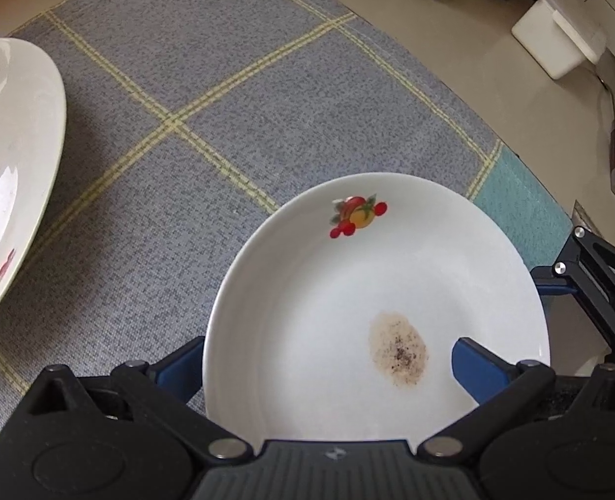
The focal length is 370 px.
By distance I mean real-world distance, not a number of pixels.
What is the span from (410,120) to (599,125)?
1.185 feet

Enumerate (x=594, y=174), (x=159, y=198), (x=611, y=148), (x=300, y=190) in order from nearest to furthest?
(x=159, y=198) → (x=300, y=190) → (x=594, y=174) → (x=611, y=148)

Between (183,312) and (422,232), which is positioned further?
(422,232)

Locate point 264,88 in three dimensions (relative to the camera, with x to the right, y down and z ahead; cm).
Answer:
(-2.6, -9.5, 20.2)

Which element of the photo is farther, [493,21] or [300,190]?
[493,21]

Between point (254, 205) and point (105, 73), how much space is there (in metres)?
0.125

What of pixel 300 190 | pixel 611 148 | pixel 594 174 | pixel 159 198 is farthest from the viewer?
pixel 611 148

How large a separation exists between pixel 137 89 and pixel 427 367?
217mm

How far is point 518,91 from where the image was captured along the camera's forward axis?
0.297 metres

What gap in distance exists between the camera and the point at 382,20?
26.2cm

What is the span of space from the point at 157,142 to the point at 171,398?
137mm

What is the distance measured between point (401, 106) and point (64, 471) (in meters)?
0.255

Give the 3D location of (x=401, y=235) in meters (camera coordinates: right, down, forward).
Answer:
(0.046, -0.007, 0.175)

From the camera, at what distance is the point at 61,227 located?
146 millimetres

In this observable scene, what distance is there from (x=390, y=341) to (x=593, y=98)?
516 millimetres

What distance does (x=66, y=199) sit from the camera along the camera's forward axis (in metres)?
0.150

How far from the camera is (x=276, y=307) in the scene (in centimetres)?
15.0

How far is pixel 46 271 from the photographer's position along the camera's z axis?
0.138 m

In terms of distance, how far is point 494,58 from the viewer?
0.302 m

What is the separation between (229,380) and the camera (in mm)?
127

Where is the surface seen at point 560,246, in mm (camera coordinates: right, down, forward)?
(203, -3, 243)

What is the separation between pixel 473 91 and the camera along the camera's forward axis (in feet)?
0.876

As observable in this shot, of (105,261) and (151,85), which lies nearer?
(105,261)
